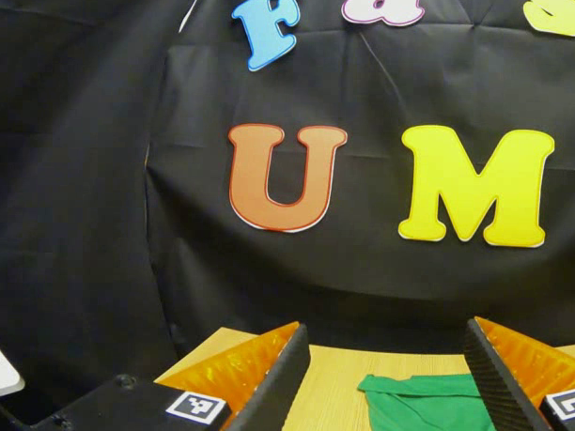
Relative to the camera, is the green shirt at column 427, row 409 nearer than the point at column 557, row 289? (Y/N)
Y
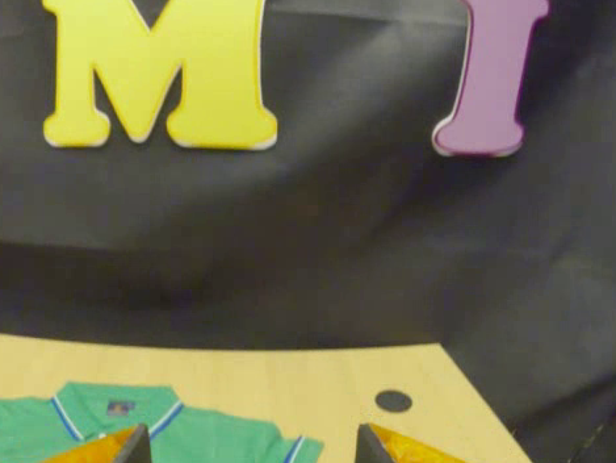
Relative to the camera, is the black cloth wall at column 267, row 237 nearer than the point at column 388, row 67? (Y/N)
N
